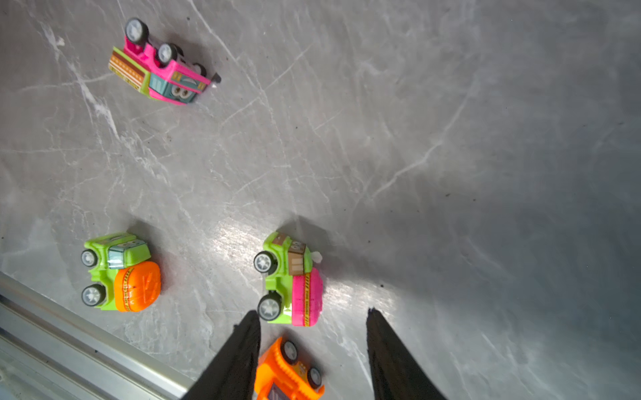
Input: What is the depth value of the green-and-orange car at (x=117, y=254)?
Output: roughly 149 mm
Input: I need the approach-axis distance from the fingertips to the pink-and-green car at (x=150, y=63).
Output: roughly 92 mm
Input: What vertical offset, in the gripper frame, lies between the orange-topped car at (x=285, y=379) and the gripper's approach axis?
Output: down by 70 mm
Input: Identify whether the green-and-orange car at (x=117, y=254) is left or right of the gripper in the image.
Output: left
Input: does the gripper need to shift left to line up with the pink-and-green car at (x=150, y=63)
True or false?
Output: true
Input: what depth is the orange-topped car at (x=285, y=379) at
Output: roughly 137 mm
Input: On which side, left or right, of the fingers is the orange-topped car at (x=285, y=379)?
Output: left
Input: Where does the pink-and-green car at (x=150, y=63) lie vertically with respect to the gripper's line of approach, according to the wrist camera?
Output: up by 92 mm
